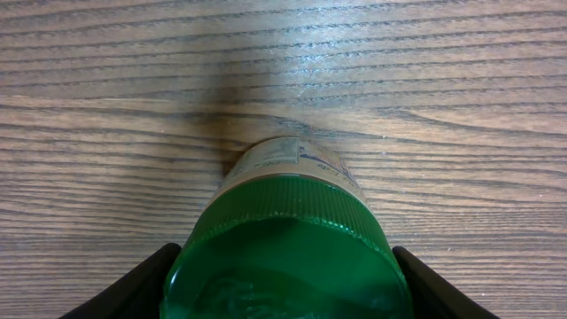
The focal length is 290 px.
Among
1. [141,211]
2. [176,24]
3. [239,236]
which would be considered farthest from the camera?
[141,211]

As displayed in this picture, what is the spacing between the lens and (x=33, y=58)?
0.426ft

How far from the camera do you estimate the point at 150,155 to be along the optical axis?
0.477 ft

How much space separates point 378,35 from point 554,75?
0.328 ft

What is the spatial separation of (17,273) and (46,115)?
0.09 meters

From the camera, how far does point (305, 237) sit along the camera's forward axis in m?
0.07

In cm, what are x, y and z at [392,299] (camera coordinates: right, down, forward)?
(2.6, 3.3, 6.8)

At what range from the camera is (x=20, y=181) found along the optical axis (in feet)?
0.47

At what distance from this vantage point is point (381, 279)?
69 millimetres

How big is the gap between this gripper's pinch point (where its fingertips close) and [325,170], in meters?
0.03

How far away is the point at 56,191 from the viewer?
14.6 cm

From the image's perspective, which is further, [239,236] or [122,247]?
[122,247]

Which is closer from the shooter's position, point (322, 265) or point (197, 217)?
point (322, 265)

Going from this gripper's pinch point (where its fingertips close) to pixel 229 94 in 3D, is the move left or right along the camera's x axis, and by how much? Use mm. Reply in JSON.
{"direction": "left", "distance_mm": 26}

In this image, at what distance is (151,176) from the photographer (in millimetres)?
148

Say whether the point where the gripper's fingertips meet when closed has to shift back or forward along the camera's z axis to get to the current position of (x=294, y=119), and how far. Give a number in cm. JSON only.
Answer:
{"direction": "forward", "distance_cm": 5.2}

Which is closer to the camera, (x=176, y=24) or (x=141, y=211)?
(x=176, y=24)

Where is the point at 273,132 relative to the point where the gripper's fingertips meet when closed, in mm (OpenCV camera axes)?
(-5, -48, 52)

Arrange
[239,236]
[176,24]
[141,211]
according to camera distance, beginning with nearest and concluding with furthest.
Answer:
[239,236] → [176,24] → [141,211]

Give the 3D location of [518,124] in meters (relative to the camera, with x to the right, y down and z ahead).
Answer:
(0.130, -0.020, 0.158)

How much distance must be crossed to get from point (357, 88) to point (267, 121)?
49mm

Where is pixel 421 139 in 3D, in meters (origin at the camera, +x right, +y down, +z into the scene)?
(0.074, -0.011, 0.156)

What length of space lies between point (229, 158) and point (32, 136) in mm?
95

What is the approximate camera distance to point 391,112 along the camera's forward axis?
0.15 m

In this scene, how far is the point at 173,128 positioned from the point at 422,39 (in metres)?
0.13

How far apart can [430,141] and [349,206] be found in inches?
3.98

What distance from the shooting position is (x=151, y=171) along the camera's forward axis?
0.15 m
